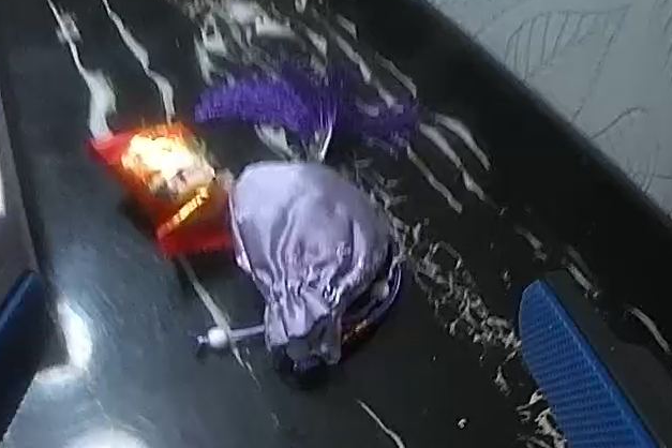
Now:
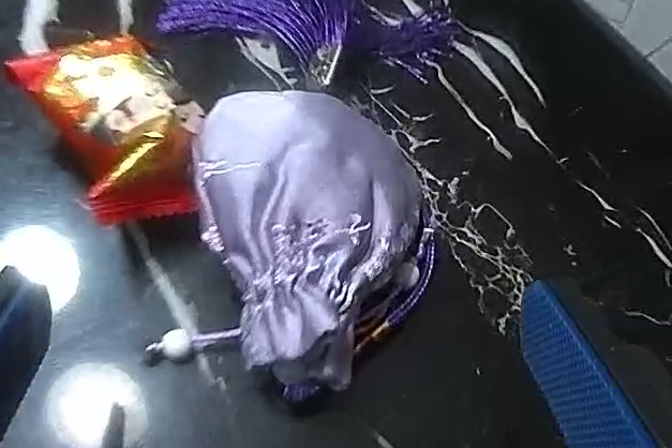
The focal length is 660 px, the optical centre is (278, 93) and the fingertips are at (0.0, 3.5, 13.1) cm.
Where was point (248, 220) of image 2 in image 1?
[268, 247]
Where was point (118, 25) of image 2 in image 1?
[164, 115]
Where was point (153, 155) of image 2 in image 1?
[202, 208]
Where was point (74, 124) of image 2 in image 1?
[143, 187]
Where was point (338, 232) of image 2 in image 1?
[329, 253]
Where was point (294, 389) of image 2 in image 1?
[300, 363]
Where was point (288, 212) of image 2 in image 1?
[295, 241]
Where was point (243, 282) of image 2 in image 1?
[265, 289]
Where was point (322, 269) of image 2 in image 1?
[318, 278]
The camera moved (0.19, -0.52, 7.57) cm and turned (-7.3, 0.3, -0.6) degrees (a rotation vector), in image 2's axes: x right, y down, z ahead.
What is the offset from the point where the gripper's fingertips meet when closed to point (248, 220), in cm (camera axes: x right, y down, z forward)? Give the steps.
Match in image 1: (268, 247)
Lens distortion: small
Corrected for the turn = (268, 247) rotated by (7.3, -0.3, 0.6) degrees = (264, 160)
Parallax in y = 160 - 220 = -60 px
Pixels from centre = 160 - 93 = 67 px
Depth = (focal length · move down - pixels from centre · move ahead) / parallax = (660 · (-0.52) - 67 · 7.57) / (-60) = (-343.2 - 507.19) / (-60) = -850.39 / (-60) = 14.2 cm
Right of the camera = (x - centre x) · depth / focal length = (248 - 278) · 14.2 / 660 = -0.6 cm
Down from the camera = (y - centre y) · depth / focal length = (220 - 93) · 14.2 / 660 = 2.7 cm
Offset = (right, down, depth) - fingertips = (-0.6, 2.7, 14.2) - (0.0, 3.5, 13.1) = (-0.6, -0.8, 1.1) cm
Between the fingers? maybe
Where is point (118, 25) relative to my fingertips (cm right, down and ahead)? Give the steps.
Match in image 1: (164, 115)
Lens distortion: too large to triangulate
Depth by eye ≈ 23.1 cm
Right of the camera = (x - centre x) · depth / focal length = (118 - 278) · 23.1 / 660 = -5.6 cm
Down from the camera = (y - centre y) · depth / focal length = (25 - 93) · 23.1 / 660 = -2.4 cm
Offset = (right, down, depth) - fingertips = (-5.6, -2.4, 23.1) - (0.0, 3.5, 13.1) = (-5.6, -5.9, 10.0) cm
Between the fingers? no
